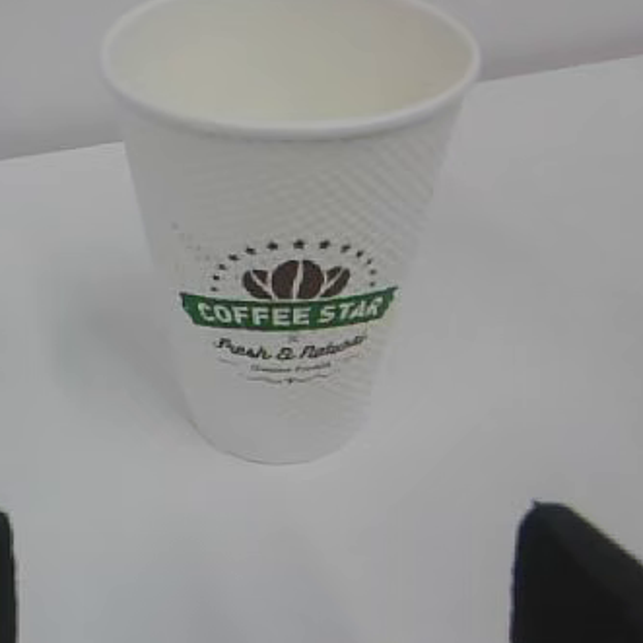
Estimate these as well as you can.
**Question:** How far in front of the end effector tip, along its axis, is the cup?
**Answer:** 0.117 m.

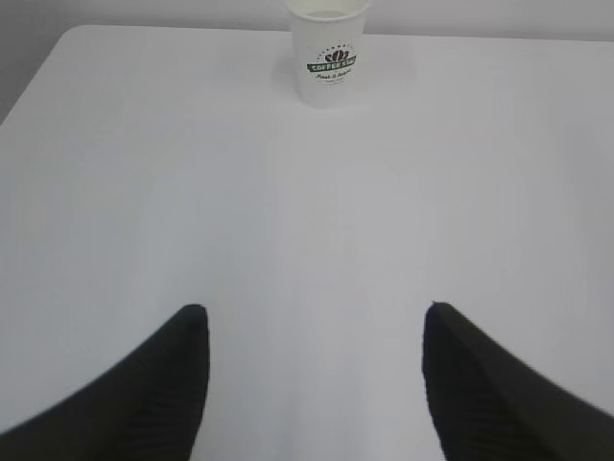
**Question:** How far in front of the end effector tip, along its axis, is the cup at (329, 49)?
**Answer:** 0.397 m.

